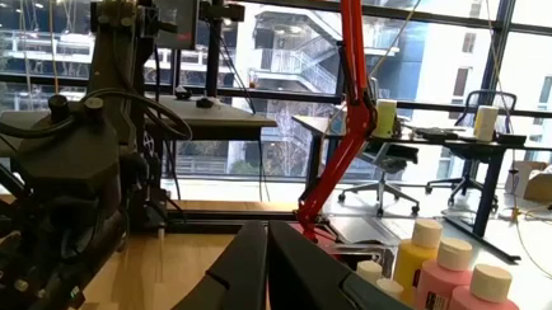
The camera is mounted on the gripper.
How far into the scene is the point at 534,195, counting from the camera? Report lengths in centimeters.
Approximately 397.8 cm.
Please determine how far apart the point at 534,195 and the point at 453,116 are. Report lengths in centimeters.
Approximately 101.2 cm.
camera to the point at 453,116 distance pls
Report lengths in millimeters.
Approximately 4013 mm.
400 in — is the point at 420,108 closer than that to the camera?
Yes.
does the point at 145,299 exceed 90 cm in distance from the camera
No.
